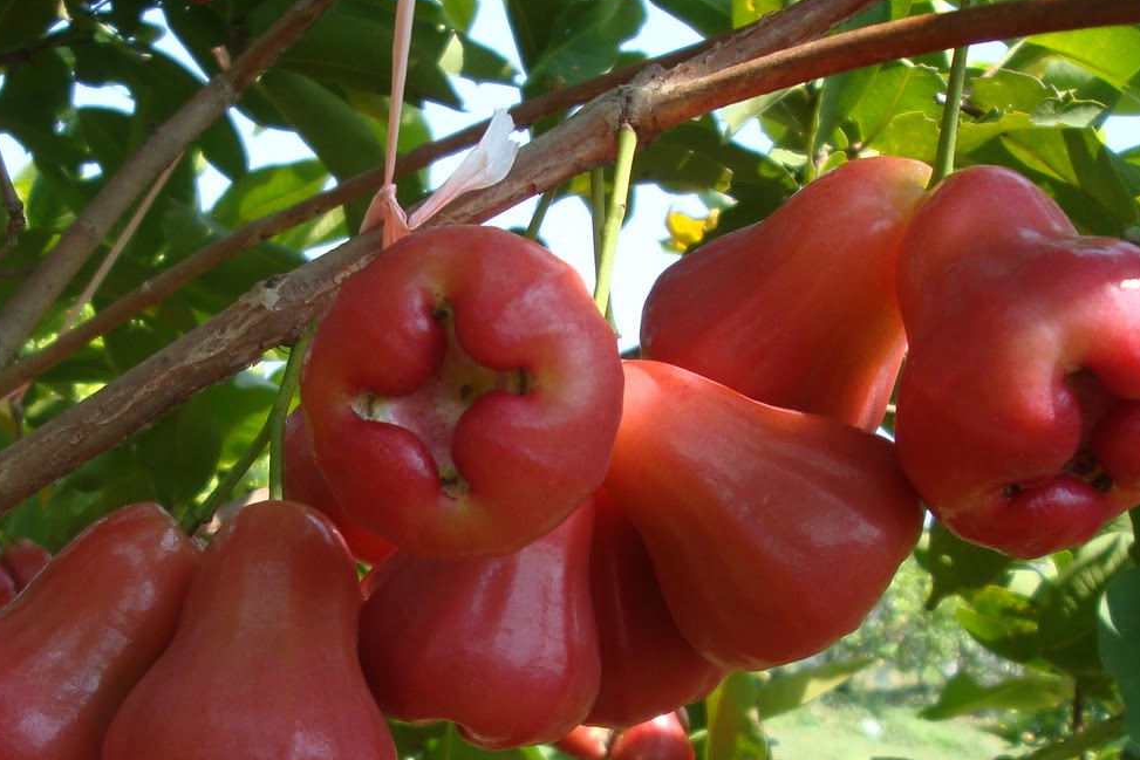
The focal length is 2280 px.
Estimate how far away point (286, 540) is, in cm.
37.2
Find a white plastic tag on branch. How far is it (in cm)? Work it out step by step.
Location: (455, 184)
Endpoints: (363, 228), (516, 137)
Size in the image = sqrt((516 - 363)**2 + (228 - 137)**2) = 178 px
Physical size ~ 2.8 cm
Distance = focal length * physical size / size in the image = 2280 * 2.8 / 178 = 35.9 cm
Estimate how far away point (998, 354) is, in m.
0.332
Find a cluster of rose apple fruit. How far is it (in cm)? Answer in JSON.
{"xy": [311, 656], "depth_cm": 36.2}
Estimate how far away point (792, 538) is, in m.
0.351
